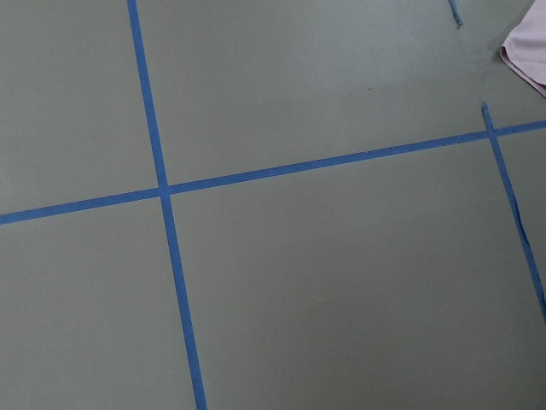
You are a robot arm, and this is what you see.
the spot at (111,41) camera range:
436 mm.
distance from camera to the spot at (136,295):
396 mm.
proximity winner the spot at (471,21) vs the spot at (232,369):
The spot at (232,369).
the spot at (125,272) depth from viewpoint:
399 mm.
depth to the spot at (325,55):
471 mm.
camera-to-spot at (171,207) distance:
416 mm.
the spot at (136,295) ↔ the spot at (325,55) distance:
342 mm.
